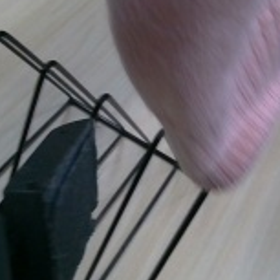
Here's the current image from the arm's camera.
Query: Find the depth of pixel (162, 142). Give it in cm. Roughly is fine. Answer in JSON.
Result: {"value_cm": 40}
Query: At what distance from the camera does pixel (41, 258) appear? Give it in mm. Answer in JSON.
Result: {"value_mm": 74}
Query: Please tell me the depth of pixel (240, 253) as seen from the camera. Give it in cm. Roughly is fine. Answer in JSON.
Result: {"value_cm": 34}
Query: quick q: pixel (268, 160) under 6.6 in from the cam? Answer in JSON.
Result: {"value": false}
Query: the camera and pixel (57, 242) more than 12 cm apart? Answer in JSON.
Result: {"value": false}
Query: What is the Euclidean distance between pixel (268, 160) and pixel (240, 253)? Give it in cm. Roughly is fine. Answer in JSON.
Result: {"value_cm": 11}
